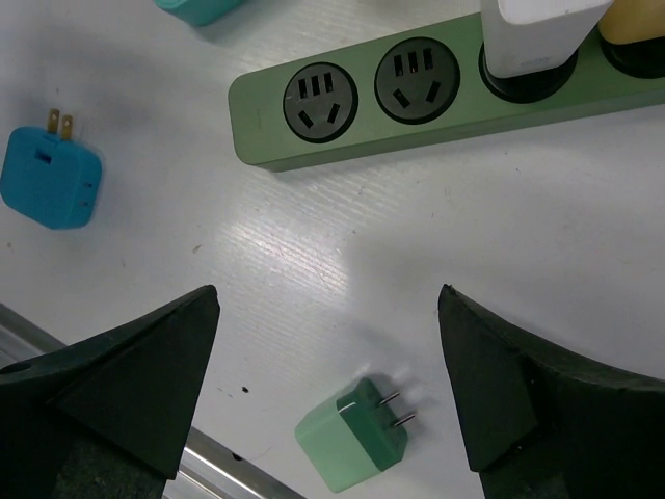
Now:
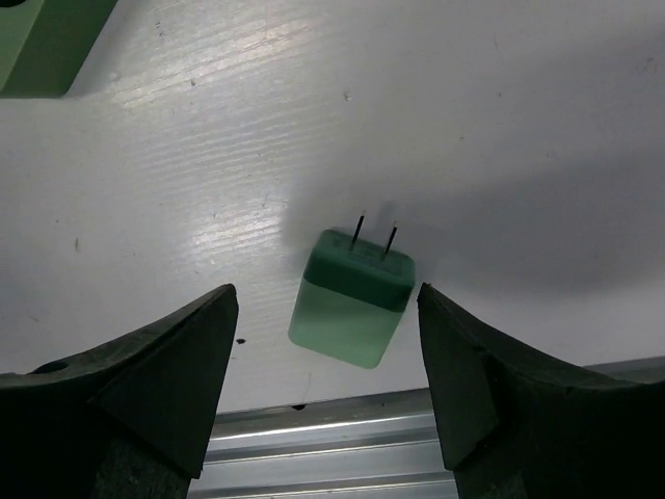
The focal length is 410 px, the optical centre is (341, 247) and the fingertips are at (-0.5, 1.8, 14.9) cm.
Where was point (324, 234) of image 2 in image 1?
[364, 381]
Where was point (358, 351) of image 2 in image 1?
[333, 474]
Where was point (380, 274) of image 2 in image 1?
[384, 438]
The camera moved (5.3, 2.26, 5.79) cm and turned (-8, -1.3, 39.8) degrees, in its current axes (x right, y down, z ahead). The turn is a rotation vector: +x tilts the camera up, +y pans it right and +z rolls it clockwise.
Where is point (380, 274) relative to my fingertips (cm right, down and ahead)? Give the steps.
Match in image 1: (384, 438)
Lens distortion: small
Without the rotation = (384, 438) rotated by (8, 1.3, -39.8) degrees = (480, 307)
Parallax in x = 480 - 380 = 100 px
Pixels from centre = 480 - 341 = 139 px
Depth = (focal length · move right - pixels from centre · move ahead) / parallax = (410 · 5.3 - 139 · 5.79) / 100 = (2173 - 804.81) / 100 = 1368.19 / 100 = 13.7 cm
Right of the camera = (x - centre x) · depth / focal length = (380 - 341) · 13.7 / 410 = 1.3 cm
Down from the camera = (y - centre y) · depth / focal length = (274 - 247) · 13.7 / 410 = 0.9 cm
From the fingertips = (right, down, depth) - fingertips = (1.3, 0.9, 13.7) - (-0.5, 1.8, 14.9) = (1.8, -0.9, -1.2) cm
Between the fingers? maybe
